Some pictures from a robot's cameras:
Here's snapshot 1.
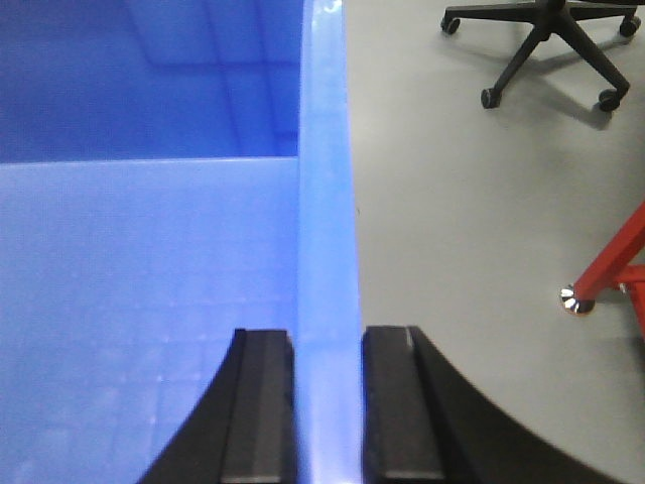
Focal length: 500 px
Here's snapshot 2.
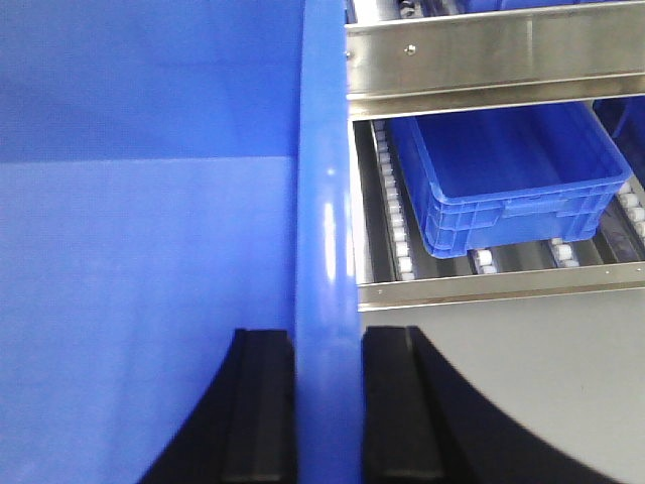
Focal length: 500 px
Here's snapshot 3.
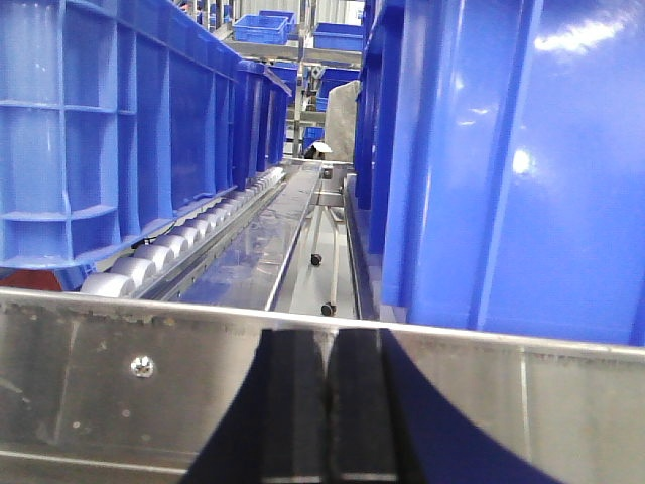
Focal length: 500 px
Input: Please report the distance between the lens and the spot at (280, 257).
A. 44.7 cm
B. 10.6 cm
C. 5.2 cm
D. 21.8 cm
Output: A
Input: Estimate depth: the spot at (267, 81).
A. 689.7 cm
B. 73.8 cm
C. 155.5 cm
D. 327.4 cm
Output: B
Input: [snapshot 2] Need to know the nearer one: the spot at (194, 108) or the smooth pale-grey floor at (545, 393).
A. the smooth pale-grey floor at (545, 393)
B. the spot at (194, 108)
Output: B
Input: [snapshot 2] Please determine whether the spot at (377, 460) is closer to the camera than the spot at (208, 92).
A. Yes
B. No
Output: A
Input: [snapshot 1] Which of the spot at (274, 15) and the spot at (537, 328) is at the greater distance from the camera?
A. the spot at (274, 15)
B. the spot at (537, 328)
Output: B
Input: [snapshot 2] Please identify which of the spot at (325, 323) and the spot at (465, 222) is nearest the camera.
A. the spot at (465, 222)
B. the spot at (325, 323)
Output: B
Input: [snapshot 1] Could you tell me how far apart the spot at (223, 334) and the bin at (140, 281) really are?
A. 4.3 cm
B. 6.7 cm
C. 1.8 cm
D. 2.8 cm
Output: B
